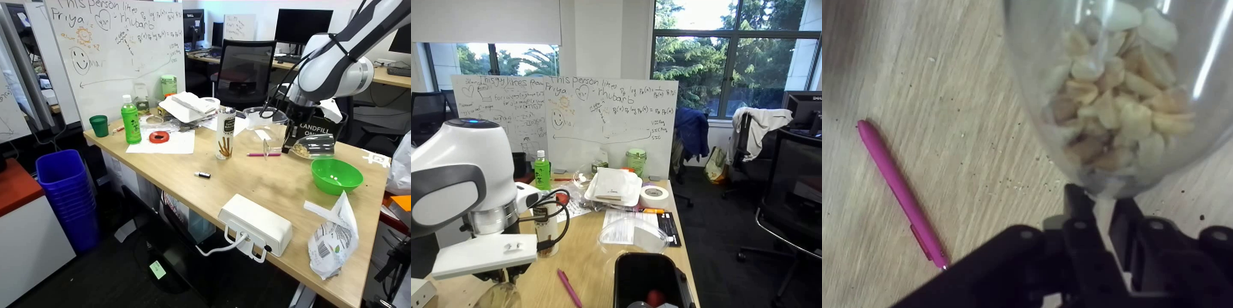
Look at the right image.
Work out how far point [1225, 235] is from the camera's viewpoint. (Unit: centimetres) 12 centimetres
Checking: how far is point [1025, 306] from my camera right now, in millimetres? 119 millimetres
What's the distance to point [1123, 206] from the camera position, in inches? 6 inches
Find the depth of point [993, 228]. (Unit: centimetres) 32 centimetres
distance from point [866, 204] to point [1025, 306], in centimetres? 23 centimetres
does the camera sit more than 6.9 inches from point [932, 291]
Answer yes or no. No
